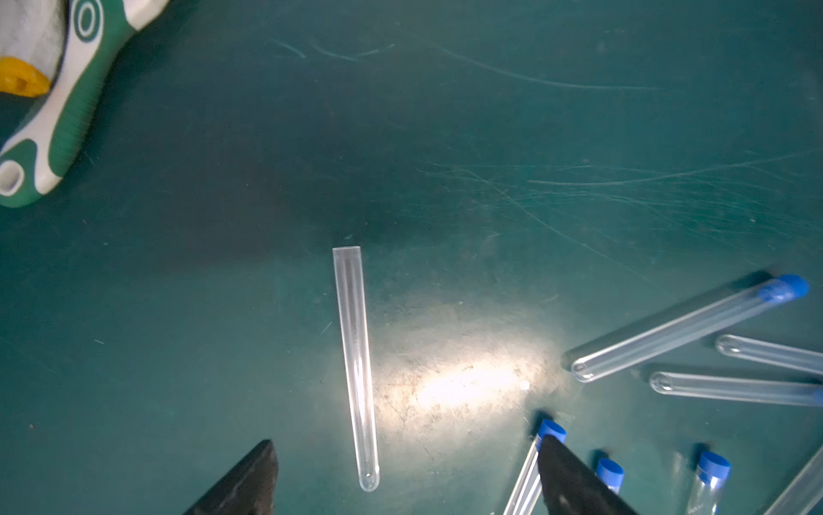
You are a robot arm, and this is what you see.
- What is the two-direction offset between the gripper axis and the blue stopper @ (610, 471), in centimetres?
- right by 14.3 centimeters / down by 12.1 centimeters
- What's the distance from the claw tips to the stoppered test tube @ (670, 383), in centimetres?
- 22.1 centimeters
- How far off is the blue stopper @ (610, 471) from whoever took this picture, in centimetres?
- 20.2 centimeters
